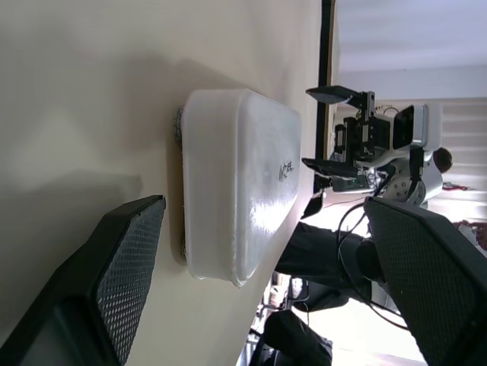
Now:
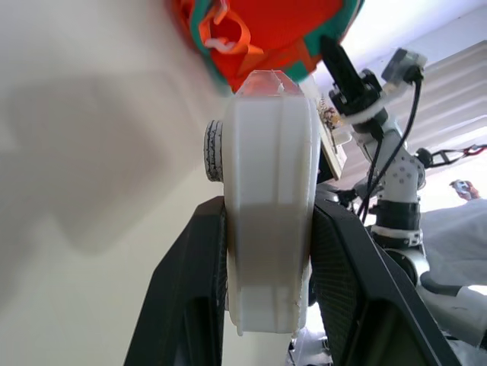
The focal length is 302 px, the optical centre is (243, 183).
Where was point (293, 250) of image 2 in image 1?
moved
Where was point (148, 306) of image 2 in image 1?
on the gripper
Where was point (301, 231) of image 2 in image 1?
moved
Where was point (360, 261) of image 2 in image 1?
on the gripper
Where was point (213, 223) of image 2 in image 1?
on the gripper
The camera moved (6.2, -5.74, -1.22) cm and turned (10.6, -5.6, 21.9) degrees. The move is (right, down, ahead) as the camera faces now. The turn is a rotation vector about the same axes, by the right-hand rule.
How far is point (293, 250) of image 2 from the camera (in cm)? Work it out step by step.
In image 1: it moved, so can't triangulate
Depth ≈ 8.8 cm
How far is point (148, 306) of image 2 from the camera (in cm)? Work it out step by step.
In image 1: it moves with the camera, so can't triangulate
Depth ≈ 6.3 cm
